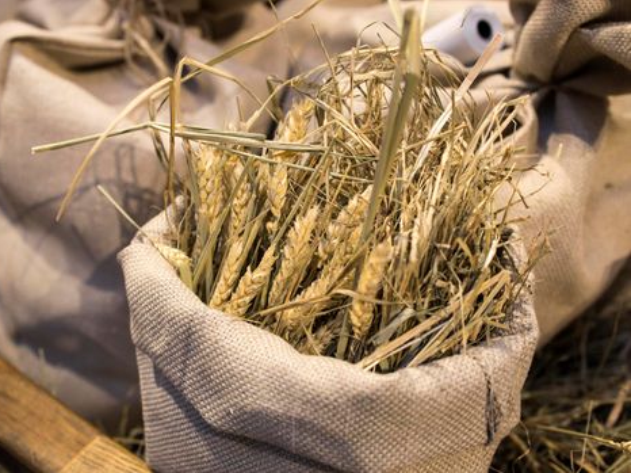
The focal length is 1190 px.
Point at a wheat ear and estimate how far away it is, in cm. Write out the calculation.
Pixel: (368, 289)
Edge pixels: (355, 338), (385, 241)
Span in the image = √((385 - 355)² + (338 - 241)²) = 102 px
True span ≈ 7.5 cm
Distance = focal length · true span / span in the image = 1190 · 7.5 / 102 = 87.5 cm
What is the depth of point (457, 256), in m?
0.97
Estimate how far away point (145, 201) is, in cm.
126.3
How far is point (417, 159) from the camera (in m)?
0.96
